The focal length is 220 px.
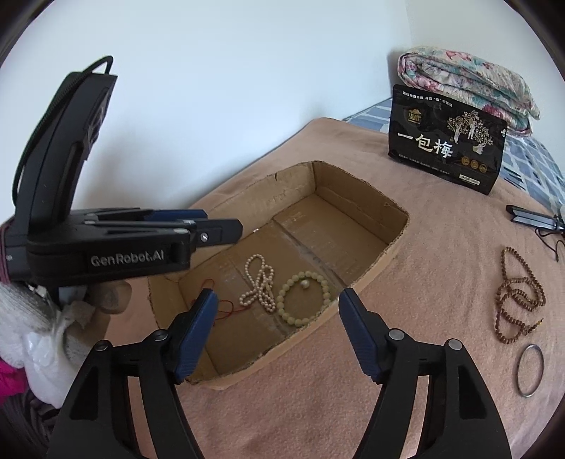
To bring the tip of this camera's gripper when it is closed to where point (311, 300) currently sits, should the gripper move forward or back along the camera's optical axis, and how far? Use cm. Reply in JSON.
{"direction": "forward", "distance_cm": 8.7}

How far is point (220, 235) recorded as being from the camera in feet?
0.472

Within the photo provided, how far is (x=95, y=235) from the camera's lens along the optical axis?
2.55 inches

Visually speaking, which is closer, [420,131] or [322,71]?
[420,131]

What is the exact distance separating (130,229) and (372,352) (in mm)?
111

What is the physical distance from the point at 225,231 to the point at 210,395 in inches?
6.65

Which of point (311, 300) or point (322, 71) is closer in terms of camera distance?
point (311, 300)

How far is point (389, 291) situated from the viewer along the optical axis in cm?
20.8

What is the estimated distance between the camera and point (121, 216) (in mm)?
131

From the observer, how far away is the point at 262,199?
0.947 ft

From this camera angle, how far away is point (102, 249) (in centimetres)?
6.6

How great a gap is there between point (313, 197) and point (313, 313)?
0.582 feet

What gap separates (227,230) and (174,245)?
0.062m

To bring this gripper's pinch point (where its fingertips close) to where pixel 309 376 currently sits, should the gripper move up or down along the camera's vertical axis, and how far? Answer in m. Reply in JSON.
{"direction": "down", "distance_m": 0.095}

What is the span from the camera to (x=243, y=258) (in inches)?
10.71

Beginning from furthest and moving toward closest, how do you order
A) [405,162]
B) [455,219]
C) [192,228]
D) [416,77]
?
[416,77] > [405,162] > [455,219] > [192,228]

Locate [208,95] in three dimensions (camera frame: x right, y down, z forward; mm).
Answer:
(-126, -254, 321)

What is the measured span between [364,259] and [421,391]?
16.1cm

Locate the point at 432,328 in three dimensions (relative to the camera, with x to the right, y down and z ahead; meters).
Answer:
(0.158, 0.095, 0.166)

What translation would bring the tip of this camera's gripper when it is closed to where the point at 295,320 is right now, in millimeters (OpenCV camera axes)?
(16, 48, 74)

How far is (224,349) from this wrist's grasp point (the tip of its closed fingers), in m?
0.118

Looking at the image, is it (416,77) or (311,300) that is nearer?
(311,300)

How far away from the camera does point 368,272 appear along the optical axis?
165mm

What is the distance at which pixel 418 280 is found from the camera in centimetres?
20.6

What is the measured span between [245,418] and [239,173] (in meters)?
0.402

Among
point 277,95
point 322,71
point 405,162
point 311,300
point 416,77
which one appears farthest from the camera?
point 416,77

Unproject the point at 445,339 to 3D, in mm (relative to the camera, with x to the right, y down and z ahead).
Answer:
(170, 106, 153)
